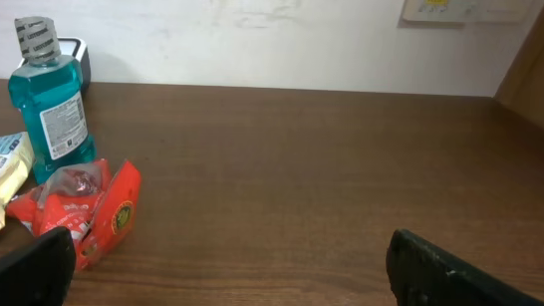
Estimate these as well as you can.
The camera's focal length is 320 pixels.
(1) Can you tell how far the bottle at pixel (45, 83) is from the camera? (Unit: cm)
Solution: approximately 30.0 centimeters
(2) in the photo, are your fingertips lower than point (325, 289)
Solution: no
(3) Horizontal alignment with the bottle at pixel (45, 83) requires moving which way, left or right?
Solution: left
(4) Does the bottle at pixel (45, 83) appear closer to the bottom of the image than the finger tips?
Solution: no
